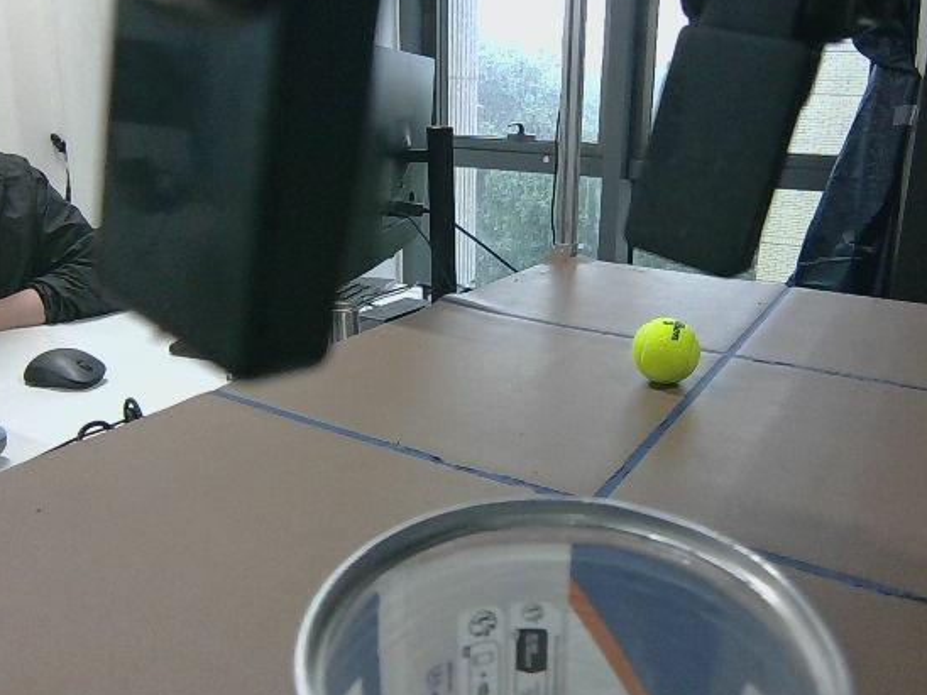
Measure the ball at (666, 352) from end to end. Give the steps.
Actual size ≈ 6.6 cm
Edges: (666, 318), (666, 384)
Size in pixels = 384 - 318 = 66 px
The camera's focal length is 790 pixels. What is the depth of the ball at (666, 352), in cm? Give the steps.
Distance from the camera = focal length × actual size / size in pixels = 790 × 6.6 / 66 = 79.0 cm
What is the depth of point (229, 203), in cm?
10.2
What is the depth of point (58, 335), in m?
1.238
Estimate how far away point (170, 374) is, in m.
1.085
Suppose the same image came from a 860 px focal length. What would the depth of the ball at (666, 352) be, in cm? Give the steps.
Distance from the camera = focal length × actual size / size in pixels = 860 × 6.6 / 66 = 86.0 cm
